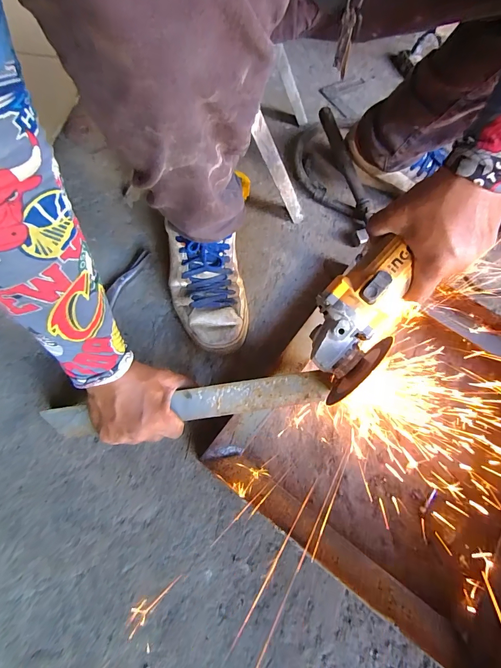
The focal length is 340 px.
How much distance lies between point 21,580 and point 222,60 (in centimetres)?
53.3

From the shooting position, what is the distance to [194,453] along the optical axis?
45.2 centimetres

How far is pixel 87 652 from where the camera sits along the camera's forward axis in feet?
1.206

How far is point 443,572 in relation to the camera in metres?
0.403

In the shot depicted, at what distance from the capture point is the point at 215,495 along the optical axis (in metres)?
0.433

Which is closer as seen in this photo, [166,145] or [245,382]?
[166,145]

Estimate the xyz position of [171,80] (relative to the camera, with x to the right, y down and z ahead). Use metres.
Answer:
(-0.036, -0.118, 0.158)

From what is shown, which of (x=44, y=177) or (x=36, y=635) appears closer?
(x=44, y=177)

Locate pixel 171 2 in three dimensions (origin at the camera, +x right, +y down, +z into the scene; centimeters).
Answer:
(-2.9, -12.3, 12.6)

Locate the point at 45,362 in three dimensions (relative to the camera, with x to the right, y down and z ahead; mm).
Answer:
(-296, 41, 492)

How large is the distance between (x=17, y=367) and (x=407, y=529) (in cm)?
56.5

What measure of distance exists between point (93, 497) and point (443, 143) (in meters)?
0.675

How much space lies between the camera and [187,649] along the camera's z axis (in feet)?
1.224

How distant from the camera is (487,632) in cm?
35.2

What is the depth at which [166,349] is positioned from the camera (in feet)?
1.659

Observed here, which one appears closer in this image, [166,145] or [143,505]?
[166,145]

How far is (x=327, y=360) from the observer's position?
352 mm

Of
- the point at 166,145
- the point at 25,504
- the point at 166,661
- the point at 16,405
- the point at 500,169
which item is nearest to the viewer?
the point at 166,145

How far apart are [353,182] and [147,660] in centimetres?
72.1

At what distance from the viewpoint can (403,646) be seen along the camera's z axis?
38.3cm

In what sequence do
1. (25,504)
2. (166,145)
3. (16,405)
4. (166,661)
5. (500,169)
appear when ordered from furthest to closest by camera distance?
(16,405)
(25,504)
(166,661)
(500,169)
(166,145)

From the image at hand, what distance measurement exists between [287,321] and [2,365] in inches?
16.36

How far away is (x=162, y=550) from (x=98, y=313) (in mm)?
292
